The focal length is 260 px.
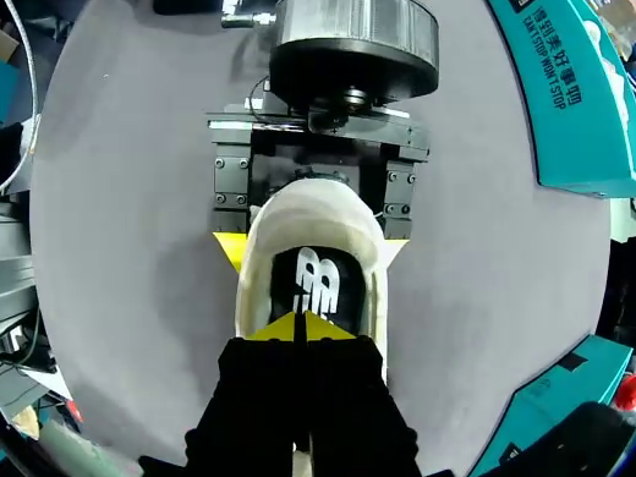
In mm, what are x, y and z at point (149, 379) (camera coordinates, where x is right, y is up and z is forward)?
(-164, -147, 191)

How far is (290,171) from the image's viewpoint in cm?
19.4

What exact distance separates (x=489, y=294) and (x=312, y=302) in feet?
0.646

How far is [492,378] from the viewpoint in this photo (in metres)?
0.239

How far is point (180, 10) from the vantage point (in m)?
0.165

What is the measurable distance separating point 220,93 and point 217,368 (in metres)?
0.240

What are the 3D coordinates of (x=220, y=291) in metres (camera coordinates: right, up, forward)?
(-0.077, -0.043, 0.194)

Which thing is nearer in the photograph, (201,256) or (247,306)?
(247,306)

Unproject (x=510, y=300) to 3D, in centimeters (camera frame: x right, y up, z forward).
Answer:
(22.1, -7.5, 23.1)

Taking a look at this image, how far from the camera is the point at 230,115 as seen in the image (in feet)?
0.412

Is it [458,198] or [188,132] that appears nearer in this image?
[188,132]

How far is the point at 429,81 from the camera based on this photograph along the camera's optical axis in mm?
75

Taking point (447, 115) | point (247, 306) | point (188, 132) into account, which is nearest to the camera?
point (247, 306)

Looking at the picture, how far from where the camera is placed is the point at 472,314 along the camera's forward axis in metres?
0.225

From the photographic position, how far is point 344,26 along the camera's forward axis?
0.187 ft

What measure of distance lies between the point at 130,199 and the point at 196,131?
0.275 feet

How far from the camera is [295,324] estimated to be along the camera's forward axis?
0.104 metres

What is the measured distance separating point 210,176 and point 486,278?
0.274 metres

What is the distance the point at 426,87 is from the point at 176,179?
18.7cm

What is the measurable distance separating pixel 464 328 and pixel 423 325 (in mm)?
53

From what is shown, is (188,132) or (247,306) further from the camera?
(188,132)

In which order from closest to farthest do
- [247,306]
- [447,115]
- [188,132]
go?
[247,306] < [188,132] < [447,115]

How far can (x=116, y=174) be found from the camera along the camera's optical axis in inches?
6.90
